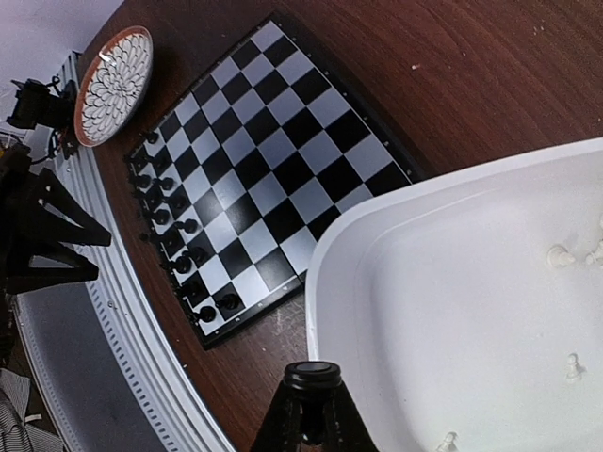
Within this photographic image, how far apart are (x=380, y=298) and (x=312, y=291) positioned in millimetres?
85

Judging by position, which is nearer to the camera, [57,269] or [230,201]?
[57,269]

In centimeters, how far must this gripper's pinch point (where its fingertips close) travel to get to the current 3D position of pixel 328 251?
12.4

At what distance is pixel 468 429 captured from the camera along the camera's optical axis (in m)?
0.226

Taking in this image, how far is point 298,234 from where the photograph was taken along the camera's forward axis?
285 mm

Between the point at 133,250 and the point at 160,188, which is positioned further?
the point at 133,250

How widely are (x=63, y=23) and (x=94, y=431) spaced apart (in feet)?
2.810

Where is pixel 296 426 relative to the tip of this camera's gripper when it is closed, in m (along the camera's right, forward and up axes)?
(-0.004, -0.023, 0.004)

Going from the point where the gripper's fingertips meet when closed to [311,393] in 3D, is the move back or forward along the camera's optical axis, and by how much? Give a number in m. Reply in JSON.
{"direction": "back", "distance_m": 0.018}

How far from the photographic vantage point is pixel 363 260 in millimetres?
257

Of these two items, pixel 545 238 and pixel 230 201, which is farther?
pixel 230 201

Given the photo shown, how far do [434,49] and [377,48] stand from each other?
0.058 meters

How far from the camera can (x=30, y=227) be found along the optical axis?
15.1 centimetres

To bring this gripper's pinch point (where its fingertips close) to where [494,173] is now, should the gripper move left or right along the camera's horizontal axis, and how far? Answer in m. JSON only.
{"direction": "right", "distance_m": 0.113}

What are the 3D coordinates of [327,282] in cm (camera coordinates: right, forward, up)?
(1.5, 21.8, -4.0)

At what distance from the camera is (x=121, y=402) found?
38.9 cm

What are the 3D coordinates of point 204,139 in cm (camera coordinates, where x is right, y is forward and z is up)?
(-11.2, 33.3, 9.3)

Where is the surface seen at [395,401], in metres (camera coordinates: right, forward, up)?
(0.081, 0.252, -0.161)

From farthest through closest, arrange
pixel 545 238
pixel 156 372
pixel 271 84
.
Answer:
pixel 156 372 > pixel 271 84 > pixel 545 238

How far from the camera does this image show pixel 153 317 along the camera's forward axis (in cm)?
36.8

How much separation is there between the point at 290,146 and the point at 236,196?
2.85 inches

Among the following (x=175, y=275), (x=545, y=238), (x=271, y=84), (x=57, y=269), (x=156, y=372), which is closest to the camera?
(x=57, y=269)

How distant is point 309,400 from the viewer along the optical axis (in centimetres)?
7.4

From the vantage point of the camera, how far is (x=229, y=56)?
0.334 metres

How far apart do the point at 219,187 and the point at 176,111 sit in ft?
0.420

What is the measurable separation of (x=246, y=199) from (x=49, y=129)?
60.0 centimetres

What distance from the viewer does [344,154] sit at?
0.275m
